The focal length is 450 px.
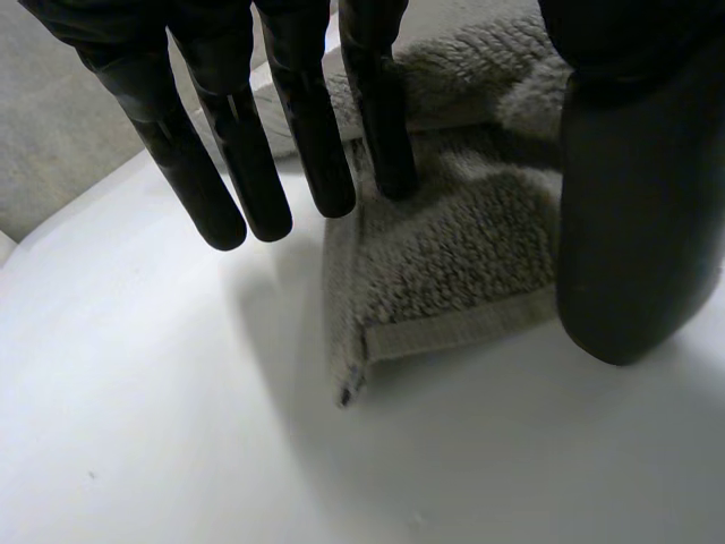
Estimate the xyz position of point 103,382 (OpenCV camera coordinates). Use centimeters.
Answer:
(-11.3, 4.6, 19.1)

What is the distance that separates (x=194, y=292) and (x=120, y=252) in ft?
0.403

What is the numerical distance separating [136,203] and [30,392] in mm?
196

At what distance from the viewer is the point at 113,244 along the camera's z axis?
1.042 feet

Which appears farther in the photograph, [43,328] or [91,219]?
[91,219]

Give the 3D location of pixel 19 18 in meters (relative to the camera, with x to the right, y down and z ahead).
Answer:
(-0.405, -0.303, 0.522)

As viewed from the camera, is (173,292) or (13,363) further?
(13,363)

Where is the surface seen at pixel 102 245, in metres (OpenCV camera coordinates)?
(-0.194, -0.023, 0.329)

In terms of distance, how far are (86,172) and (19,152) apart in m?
0.076

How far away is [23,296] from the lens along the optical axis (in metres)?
0.347

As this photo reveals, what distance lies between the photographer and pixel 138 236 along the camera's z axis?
0.300 m

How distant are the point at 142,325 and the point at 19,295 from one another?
22.4 centimetres

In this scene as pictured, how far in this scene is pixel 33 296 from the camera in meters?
0.330

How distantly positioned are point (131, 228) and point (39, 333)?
0.093m

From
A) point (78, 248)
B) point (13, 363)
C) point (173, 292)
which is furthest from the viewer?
point (78, 248)

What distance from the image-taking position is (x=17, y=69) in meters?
0.540

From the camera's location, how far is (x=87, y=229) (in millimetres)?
386

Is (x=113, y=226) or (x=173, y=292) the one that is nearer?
(x=173, y=292)

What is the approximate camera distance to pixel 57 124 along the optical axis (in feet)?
1.894

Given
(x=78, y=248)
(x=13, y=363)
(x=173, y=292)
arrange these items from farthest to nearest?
(x=78, y=248) > (x=13, y=363) > (x=173, y=292)

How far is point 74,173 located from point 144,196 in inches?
12.80

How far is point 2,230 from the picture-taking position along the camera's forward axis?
600mm

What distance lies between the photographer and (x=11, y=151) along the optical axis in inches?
22.50
